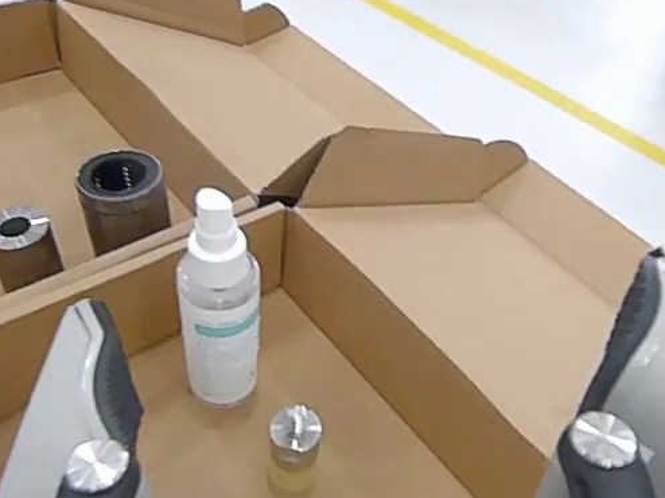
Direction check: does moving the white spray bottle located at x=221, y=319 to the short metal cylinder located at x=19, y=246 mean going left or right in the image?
left
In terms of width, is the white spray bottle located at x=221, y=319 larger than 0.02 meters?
yes
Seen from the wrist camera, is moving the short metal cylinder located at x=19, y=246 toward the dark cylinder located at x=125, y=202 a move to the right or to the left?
right
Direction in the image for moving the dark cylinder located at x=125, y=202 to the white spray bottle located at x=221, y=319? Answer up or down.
down
